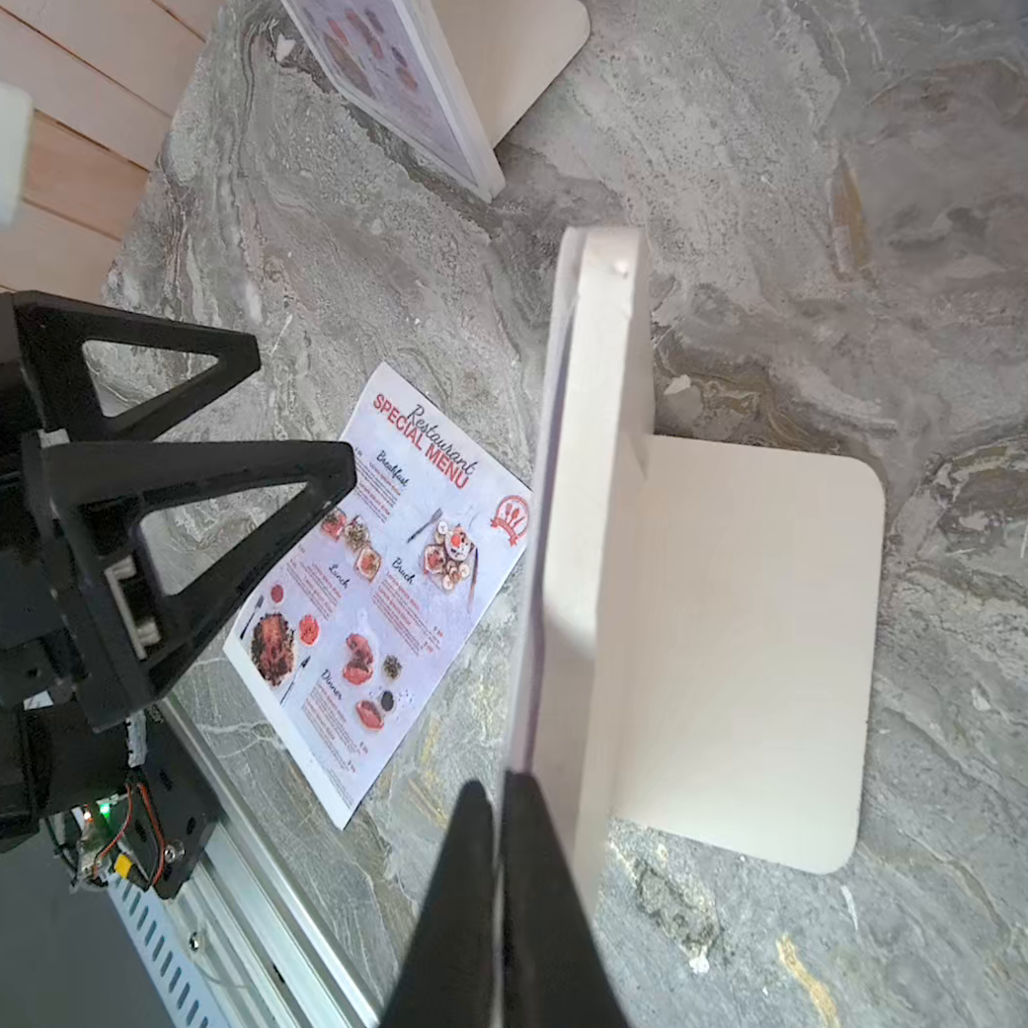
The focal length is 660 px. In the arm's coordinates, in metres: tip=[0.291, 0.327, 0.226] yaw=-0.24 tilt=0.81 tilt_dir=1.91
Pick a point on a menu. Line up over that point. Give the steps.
Menu: pixel (355, 626)
Where the gripper would land: (759, 662)
Offset right in the picture ≈ -0.222 m
Offset up in the picture ≈ 0.003 m
Picture right, in the arm's axes = (cos(yaw), sin(yaw)) = (cos(-0.24), sin(-0.24)) = (0.971, -0.238)
Picture up, in the arm's axes = (-sin(yaw), cos(yaw)) = (0.238, 0.971)
Move = offset right * picture right + offset up * picture up = -0.222 * (0.971, -0.238) + 0.003 * (0.238, 0.971) = (-0.215, 0.056) m
Goal = tip + move = (0.291, 0.327) + (-0.215, 0.056) = (0.076, 0.383) m
Distance to move = sqrt((-0.215)^2 + 0.056^2) = 0.222 m
Lined up already (within 0.02 m)? 0.222 >= 0.02, so no
